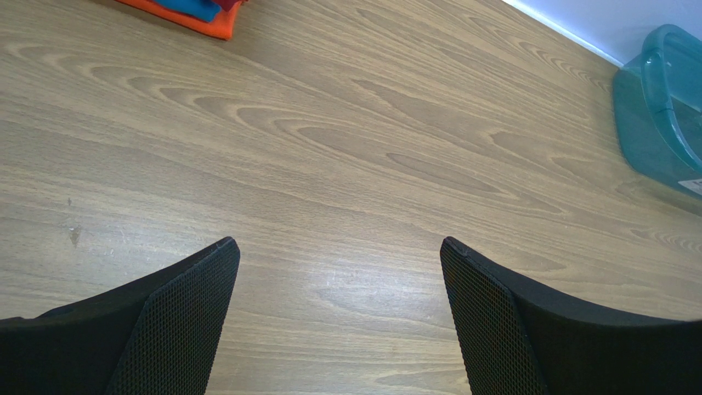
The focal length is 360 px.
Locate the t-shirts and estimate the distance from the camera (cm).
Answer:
(200, 23), 31.0 cm

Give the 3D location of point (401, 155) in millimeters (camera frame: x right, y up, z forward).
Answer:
(51, 50, 380)

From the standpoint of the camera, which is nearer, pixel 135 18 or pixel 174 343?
pixel 174 343

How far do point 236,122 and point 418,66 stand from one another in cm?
22.9

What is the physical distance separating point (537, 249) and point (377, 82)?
0.275 metres

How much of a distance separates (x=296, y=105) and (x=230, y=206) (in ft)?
0.389

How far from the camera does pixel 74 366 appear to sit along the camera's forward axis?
0.206 ft

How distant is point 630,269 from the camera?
1.621 ft

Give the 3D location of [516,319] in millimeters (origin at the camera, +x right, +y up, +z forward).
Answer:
(38, -27, 82)

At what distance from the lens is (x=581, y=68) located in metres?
0.568

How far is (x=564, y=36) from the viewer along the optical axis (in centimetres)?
57.4

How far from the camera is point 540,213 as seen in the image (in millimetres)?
447

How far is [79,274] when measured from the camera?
24.5 cm

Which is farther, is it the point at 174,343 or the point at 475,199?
the point at 475,199

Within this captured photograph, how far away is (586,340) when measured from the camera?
2.27 inches

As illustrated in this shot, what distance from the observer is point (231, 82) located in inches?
12.75

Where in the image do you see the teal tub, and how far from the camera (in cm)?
(659, 123), 48.2 cm

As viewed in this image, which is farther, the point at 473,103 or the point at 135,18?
the point at 473,103

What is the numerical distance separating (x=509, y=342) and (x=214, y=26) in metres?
0.337
